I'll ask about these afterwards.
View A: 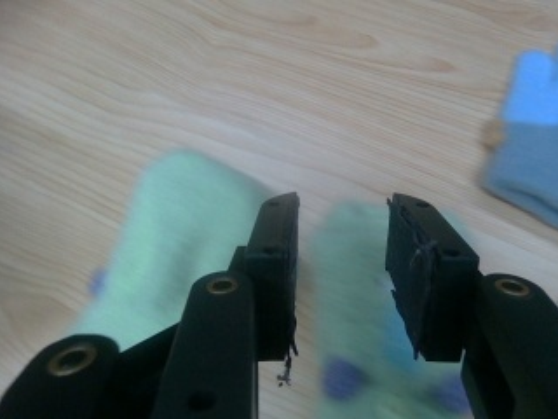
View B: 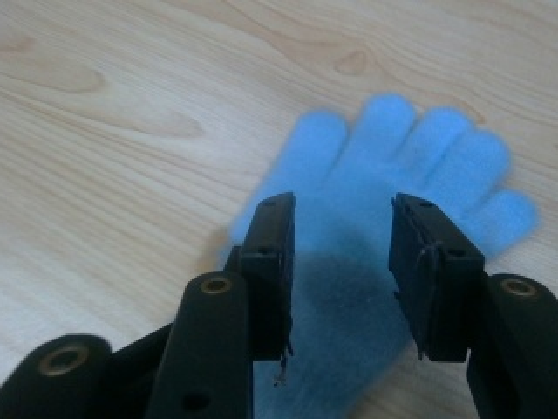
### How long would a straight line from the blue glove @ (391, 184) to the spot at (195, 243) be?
7.1 cm

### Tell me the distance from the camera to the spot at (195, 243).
13.6 cm

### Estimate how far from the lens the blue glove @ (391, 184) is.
12.8 cm

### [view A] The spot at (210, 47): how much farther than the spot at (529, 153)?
6.4 cm

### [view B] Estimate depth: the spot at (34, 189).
14.9 cm

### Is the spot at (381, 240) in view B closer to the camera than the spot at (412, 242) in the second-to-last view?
no

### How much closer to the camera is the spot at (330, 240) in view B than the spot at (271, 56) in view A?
11.9 cm

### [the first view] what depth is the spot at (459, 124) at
20.3 cm

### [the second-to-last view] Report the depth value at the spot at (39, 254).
19.5 cm

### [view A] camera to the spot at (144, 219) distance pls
17.4 cm

